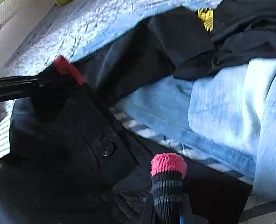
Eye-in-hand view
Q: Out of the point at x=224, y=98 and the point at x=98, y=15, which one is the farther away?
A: point at x=98, y=15
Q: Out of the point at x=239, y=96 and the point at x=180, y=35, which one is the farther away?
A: point at x=180, y=35
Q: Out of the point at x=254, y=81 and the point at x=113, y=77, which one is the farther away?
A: point at x=113, y=77
